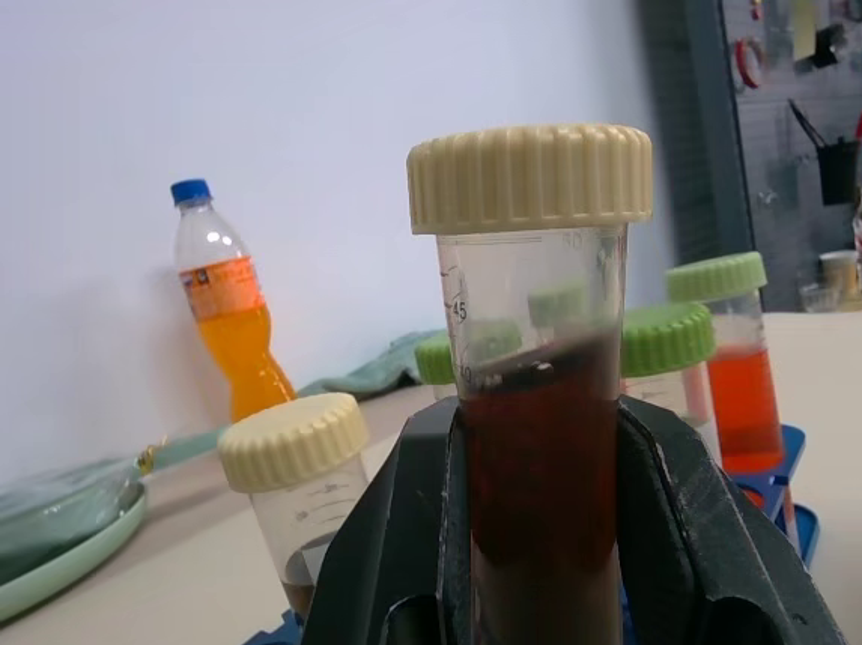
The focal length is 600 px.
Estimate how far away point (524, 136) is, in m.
0.07
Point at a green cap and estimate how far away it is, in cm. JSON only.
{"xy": [727, 277], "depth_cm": 20.5}
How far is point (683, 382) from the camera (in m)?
0.15
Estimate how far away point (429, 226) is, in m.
0.07
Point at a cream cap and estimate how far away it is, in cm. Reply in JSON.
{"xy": [286, 444], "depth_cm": 13.4}
